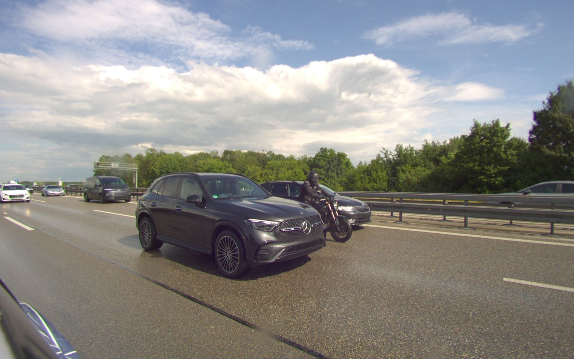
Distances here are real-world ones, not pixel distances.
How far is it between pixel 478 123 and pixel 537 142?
6.69 metres

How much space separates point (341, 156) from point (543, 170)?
4610 cm

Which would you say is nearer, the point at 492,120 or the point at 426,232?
the point at 426,232

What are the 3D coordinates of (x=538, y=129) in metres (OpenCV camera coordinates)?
(26.94, -4.96, 31.43)

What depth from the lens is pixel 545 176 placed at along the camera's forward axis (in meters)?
26.3

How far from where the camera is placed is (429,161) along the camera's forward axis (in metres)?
55.7

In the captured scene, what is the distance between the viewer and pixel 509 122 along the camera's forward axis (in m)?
29.2

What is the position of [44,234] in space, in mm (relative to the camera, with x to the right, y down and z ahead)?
(-7024, 1615, 8814)

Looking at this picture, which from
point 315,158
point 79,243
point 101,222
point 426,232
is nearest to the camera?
point 79,243

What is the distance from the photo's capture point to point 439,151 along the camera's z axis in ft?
178

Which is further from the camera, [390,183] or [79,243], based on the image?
[390,183]

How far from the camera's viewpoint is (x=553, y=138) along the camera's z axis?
27.0 m

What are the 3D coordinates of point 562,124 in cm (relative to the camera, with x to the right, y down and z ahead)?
(2483, -462, 2644)

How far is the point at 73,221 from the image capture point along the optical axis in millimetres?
11717

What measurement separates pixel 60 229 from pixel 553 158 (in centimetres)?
3608

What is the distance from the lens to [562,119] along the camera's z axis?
26673 mm

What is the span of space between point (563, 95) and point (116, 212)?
38964mm

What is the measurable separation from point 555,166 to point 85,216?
34727 mm

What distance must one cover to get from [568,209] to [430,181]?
91.1ft

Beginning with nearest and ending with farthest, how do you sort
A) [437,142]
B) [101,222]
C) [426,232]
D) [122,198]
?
1. [426,232]
2. [101,222]
3. [122,198]
4. [437,142]

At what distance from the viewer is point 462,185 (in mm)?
34211

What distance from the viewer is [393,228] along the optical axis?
9.16m

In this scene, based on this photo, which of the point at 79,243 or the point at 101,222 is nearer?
the point at 79,243
